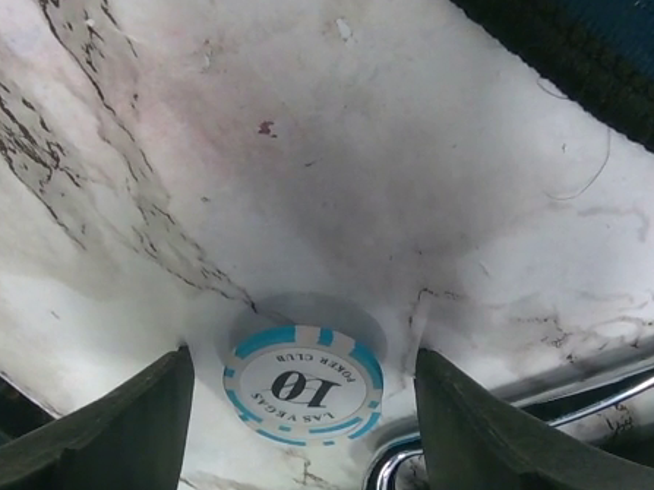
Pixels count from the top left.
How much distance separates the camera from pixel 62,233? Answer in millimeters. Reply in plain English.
The range from the camera to pixel 62,233 is 125 mm.
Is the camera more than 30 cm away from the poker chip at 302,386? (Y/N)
N.
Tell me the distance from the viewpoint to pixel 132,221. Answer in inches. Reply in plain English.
Seen from the camera, pixel 132,221 lies at a depth of 4.8 in.
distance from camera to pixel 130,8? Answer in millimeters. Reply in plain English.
From where the picture was taken, pixel 130,8 is about 94 mm away.
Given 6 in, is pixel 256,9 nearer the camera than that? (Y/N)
Y.
